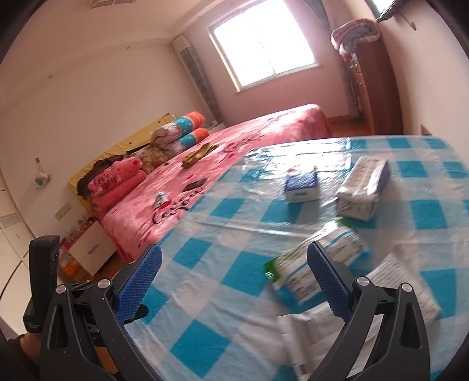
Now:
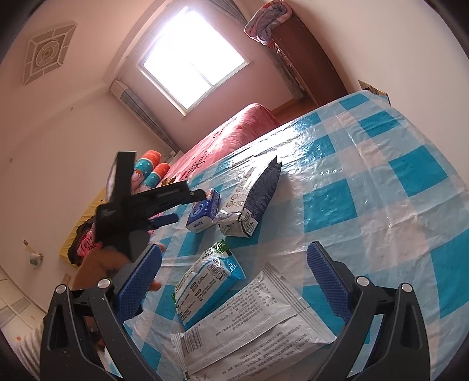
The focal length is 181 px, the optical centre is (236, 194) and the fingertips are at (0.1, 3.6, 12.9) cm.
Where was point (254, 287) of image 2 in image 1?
[393, 265]
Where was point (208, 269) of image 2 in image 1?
[347, 240]
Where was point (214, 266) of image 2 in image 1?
[354, 238]
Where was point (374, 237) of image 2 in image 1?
[457, 244]
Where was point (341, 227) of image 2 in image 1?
[440, 232]
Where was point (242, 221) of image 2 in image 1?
[374, 203]
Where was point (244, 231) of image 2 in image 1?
[369, 213]
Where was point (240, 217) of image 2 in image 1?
[374, 200]
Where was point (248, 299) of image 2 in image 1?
[391, 274]
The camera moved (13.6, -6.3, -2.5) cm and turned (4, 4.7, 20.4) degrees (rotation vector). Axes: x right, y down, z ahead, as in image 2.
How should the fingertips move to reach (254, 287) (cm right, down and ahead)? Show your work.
Match in image 1: (393, 265)
Lens distortion: too large to triangulate
Depth ~ 14.6 cm
Right of the camera ~ 1.7 cm
Down from the camera ~ 8.4 cm
From the fingertips = (right, down, depth) - fingertips = (1.7, 8.4, 14.6) - (0.1, 3.6, 12.9) = (1.6, 4.8, 1.7) cm
Between the fingers? no
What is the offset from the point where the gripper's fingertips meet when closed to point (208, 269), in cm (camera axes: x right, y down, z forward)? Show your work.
Match in image 1: (347, 240)
Lens distortion: too large to triangulate
Depth ~ 17.9 cm
Right of the camera ~ -2.9 cm
Down from the camera ~ 8.0 cm
From the fingertips = (right, down, depth) - fingertips = (-2.9, 8.0, 17.9) - (0.1, 3.6, 12.9) = (-3.0, 4.4, 5.0) cm
Between the fingers? no
